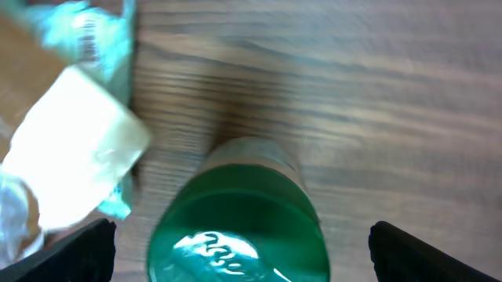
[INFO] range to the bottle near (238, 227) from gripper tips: 2 centimetres
